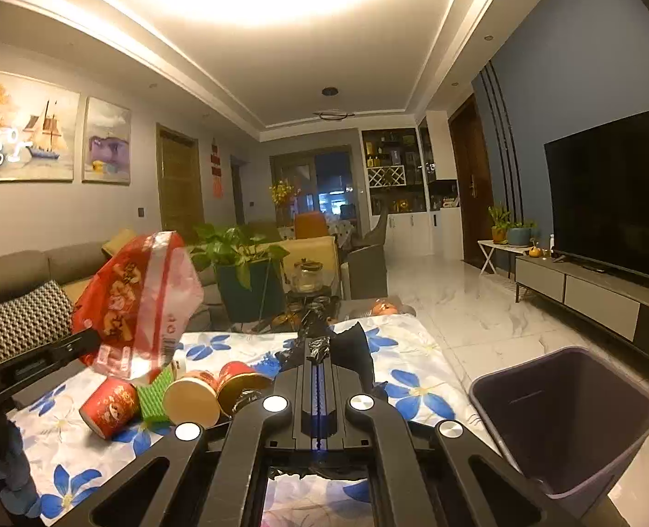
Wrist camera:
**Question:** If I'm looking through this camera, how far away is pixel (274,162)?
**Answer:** 511.7 cm.

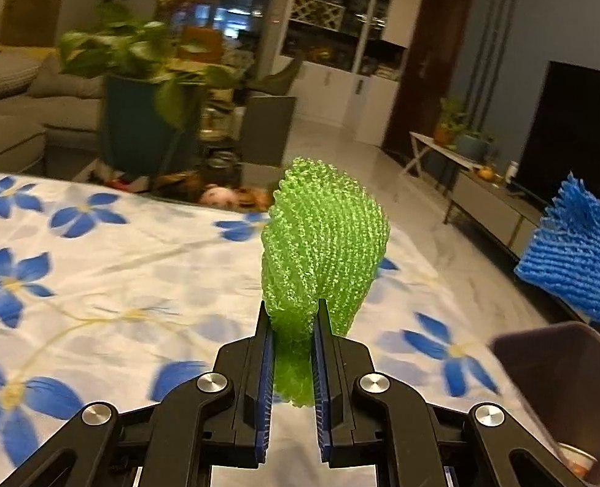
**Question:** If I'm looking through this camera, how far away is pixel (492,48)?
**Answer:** 242.6 cm.

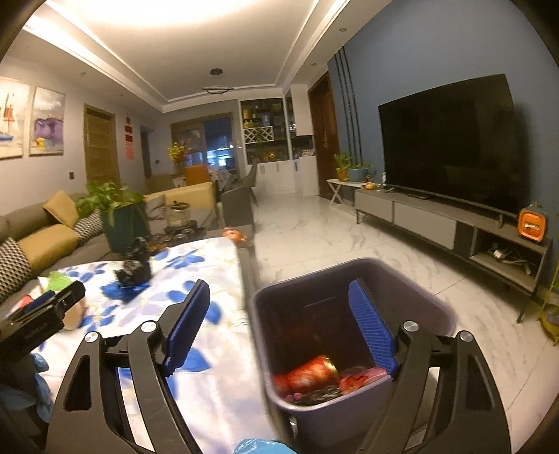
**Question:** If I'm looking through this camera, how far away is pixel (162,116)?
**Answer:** 415.5 cm.

